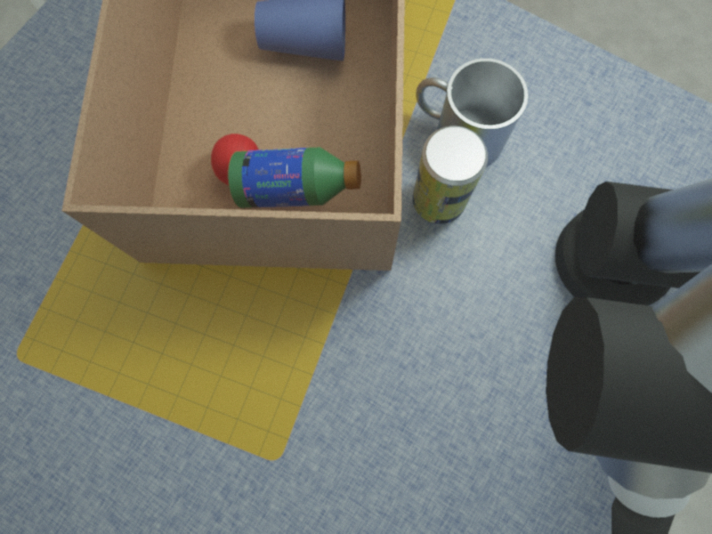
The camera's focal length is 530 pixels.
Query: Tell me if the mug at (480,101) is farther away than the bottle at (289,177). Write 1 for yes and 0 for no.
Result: 1
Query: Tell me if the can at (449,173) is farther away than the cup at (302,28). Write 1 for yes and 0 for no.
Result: 0
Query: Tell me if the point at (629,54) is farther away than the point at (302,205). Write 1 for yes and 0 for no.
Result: 1
